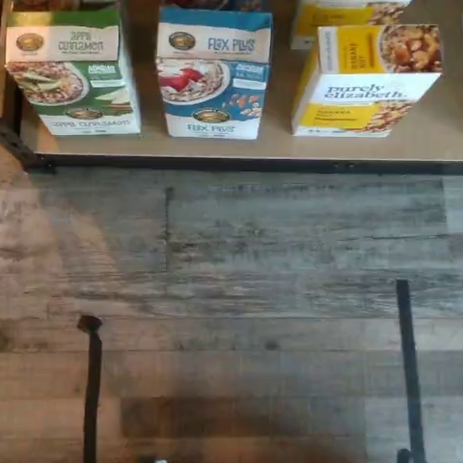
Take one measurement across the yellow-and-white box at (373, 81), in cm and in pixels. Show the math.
Real size ≈ 15.6 cm
Edge pixels: (300, 81), (434, 81)
Size in pixels = 434 - 300 = 134 px
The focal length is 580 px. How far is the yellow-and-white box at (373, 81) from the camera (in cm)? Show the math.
Depth = focal length · real size / size in pixels = 580 · 15.6 / 134 = 67.5 cm
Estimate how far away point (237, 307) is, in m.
0.862
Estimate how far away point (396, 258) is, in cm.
86.7
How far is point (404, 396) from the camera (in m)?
0.837
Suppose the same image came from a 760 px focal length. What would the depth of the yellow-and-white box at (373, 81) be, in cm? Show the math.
Depth = focal length · real size / size in pixels = 760 · 15.6 / 134 = 88.5 cm
